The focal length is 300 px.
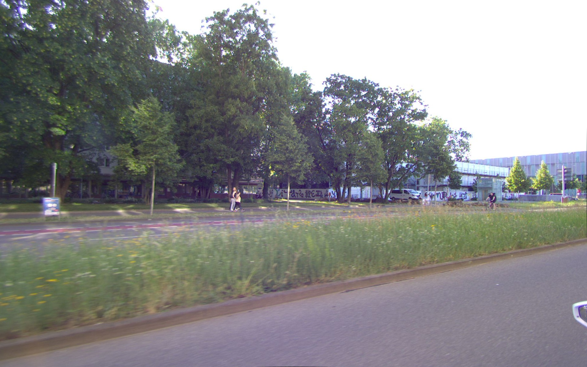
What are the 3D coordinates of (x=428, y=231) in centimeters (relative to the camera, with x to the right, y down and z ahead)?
(272, 90, 615)

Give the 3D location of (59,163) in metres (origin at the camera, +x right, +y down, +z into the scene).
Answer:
(-15.06, -1.38, 19.18)

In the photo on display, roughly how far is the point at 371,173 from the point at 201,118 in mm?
16072

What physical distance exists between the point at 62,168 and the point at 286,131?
15.0m

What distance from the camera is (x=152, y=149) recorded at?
1864cm

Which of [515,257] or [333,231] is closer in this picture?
[333,231]

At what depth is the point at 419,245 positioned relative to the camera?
228 inches

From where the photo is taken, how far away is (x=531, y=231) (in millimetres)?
7790

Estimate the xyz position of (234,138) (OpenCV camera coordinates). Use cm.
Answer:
(-513, -380, 2520)

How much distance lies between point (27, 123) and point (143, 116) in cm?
598

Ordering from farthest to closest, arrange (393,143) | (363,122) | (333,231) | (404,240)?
(393,143)
(363,122)
(333,231)
(404,240)

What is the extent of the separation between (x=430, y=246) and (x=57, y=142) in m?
25.4

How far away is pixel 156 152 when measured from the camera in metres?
18.8

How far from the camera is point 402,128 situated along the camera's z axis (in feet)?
112

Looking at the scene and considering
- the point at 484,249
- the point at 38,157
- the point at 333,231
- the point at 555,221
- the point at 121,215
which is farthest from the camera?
the point at 38,157

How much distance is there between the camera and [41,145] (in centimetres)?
1936

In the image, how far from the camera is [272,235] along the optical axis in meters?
6.01

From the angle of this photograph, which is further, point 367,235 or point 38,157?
point 38,157

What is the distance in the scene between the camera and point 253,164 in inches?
1095

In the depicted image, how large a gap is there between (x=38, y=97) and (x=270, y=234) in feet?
64.7

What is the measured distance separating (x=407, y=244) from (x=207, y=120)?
23.5 m

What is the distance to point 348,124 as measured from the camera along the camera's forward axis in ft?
113

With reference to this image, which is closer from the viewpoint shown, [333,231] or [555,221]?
[333,231]
